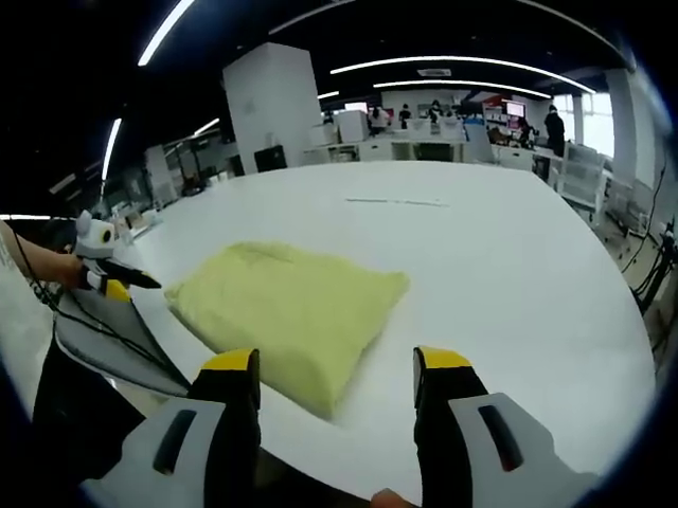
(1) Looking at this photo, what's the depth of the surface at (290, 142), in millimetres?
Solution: The depth is 2835 mm.
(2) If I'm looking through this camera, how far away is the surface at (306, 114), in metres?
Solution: Looks like 2.959 m.
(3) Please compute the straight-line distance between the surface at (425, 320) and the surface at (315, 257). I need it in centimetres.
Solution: It comes to 20.5 cm.
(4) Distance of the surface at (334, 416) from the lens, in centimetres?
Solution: The camera is 16.0 cm from the surface at (334, 416).
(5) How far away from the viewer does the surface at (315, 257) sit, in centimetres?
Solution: Looks like 37.1 cm.
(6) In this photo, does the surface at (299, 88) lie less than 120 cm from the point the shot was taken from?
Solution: nope
